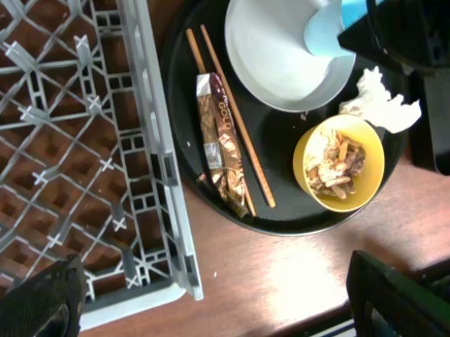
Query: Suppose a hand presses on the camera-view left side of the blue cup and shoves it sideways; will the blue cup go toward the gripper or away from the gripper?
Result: away from the gripper
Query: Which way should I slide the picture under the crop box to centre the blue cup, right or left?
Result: left
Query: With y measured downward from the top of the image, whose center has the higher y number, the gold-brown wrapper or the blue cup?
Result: the gold-brown wrapper
